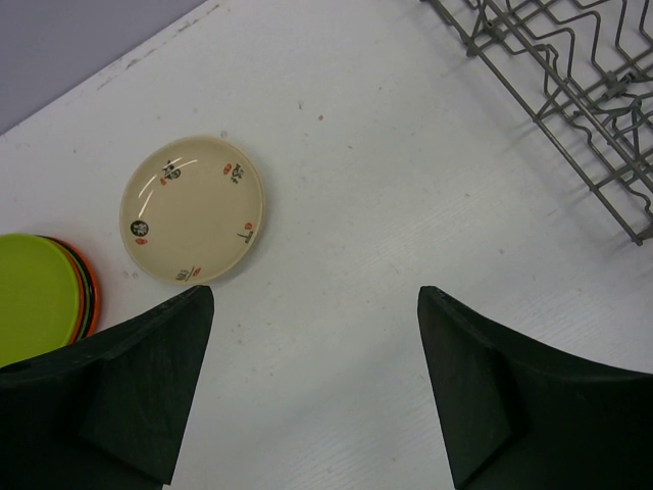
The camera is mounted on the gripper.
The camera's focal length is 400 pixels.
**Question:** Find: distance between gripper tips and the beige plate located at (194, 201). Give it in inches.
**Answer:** 12.4 in away.

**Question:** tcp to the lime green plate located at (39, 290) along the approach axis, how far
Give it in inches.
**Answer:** Roughly 5.6 in.

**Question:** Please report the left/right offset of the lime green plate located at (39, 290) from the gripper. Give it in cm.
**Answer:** My estimate is 29.1 cm to the left.

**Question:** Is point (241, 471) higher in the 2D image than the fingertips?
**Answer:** No.

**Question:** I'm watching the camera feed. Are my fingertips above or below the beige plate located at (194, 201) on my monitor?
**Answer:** The fingertips appear below the beige plate located at (194, 201) in the photo.

